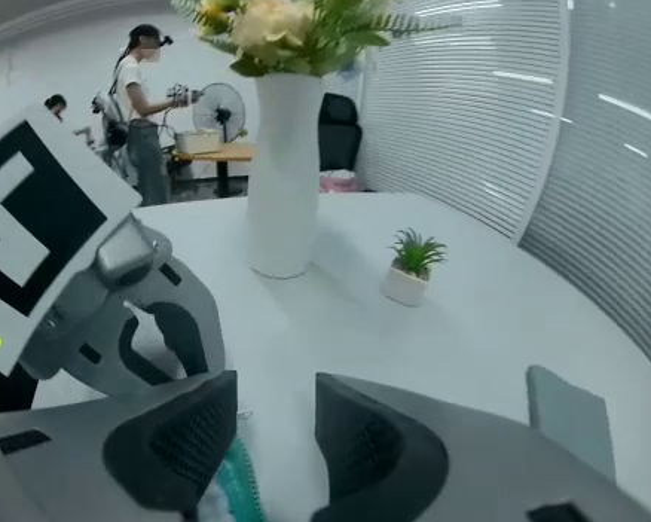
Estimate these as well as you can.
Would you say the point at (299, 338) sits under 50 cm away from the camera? Yes
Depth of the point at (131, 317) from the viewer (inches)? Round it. 4 in
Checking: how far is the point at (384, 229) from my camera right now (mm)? 491 mm
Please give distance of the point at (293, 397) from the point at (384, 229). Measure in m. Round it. 0.40 m
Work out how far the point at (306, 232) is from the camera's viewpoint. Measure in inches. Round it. 11 in
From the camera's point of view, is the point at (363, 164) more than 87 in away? No
